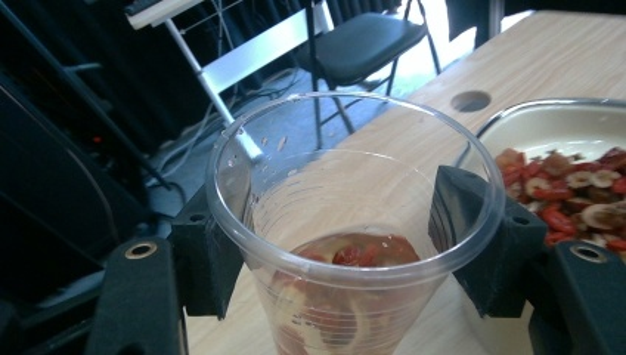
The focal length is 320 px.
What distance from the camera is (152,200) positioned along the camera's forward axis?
68.09 inches

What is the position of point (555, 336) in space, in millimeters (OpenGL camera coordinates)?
(49, -32, -64)

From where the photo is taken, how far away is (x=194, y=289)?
3.06 inches

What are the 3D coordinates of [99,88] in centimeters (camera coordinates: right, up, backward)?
(-115.2, 48.5, -171.7)

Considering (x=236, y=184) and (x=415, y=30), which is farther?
(x=415, y=30)

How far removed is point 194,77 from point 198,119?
0.892ft

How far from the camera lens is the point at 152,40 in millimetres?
1762

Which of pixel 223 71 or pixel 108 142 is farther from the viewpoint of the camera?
pixel 223 71

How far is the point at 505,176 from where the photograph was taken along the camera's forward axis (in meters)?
0.201

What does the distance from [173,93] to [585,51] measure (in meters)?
1.980

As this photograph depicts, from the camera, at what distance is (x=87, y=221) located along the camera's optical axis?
120.7 cm

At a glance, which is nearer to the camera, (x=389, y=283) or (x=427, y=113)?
(x=389, y=283)

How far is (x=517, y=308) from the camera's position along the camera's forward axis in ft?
0.255

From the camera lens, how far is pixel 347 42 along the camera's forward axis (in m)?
1.155

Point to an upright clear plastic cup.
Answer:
(347, 222)

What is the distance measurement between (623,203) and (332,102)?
5.79 inches

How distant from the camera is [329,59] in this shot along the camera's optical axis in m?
1.096

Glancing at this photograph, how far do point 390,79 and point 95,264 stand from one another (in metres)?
1.478
